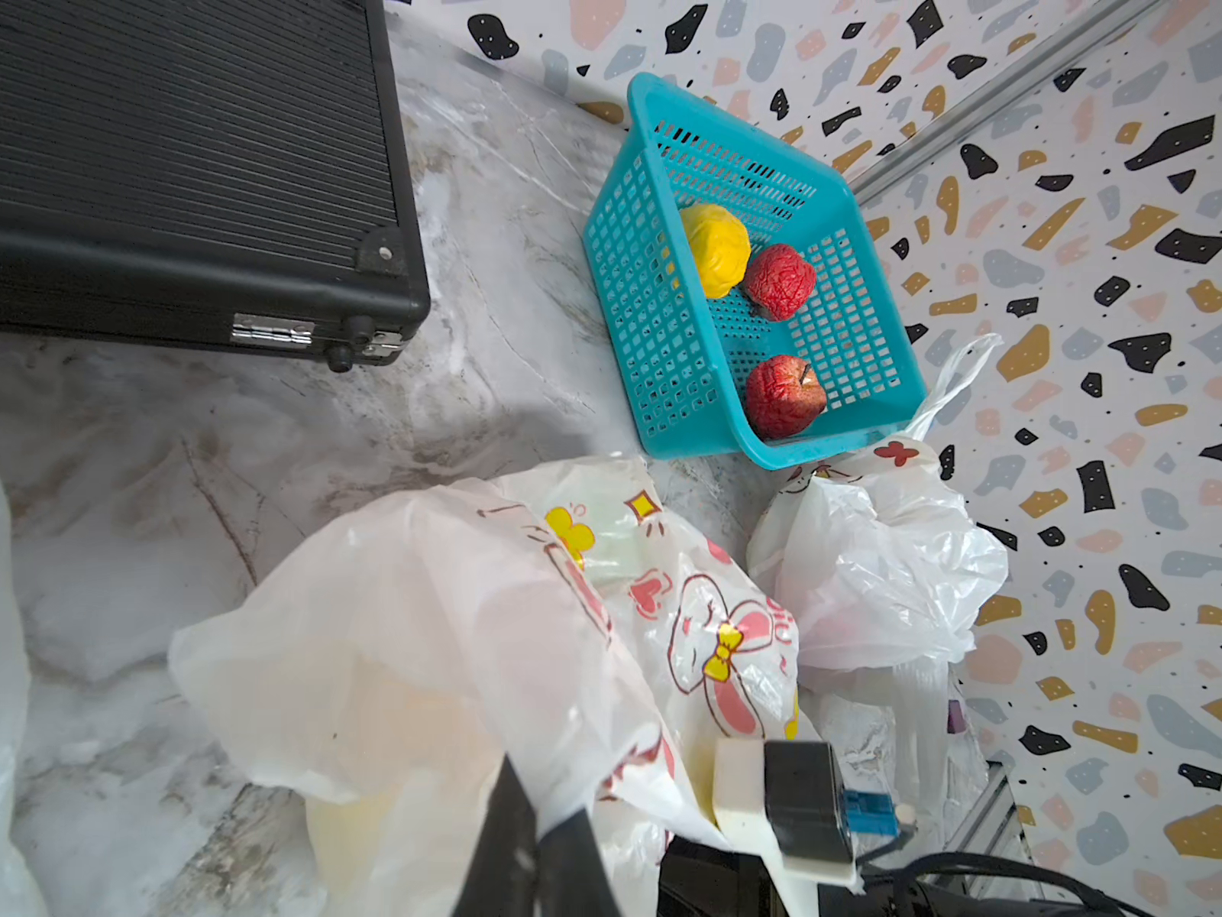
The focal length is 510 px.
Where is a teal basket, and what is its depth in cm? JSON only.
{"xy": [690, 345], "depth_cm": 32.8}
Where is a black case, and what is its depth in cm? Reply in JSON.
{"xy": [134, 170], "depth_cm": 18.7}
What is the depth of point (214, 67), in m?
0.213
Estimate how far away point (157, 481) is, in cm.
21.7
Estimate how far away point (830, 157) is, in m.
0.646
